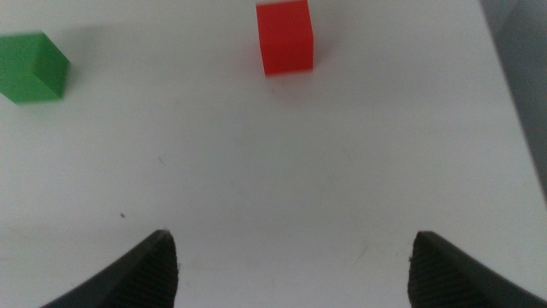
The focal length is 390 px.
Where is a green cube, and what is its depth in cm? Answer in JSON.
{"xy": [32, 67], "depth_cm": 36.4}
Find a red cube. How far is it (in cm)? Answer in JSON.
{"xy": [286, 37], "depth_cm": 34.6}
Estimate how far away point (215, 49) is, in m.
0.414
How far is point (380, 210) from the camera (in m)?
0.335
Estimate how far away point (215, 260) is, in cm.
33.1
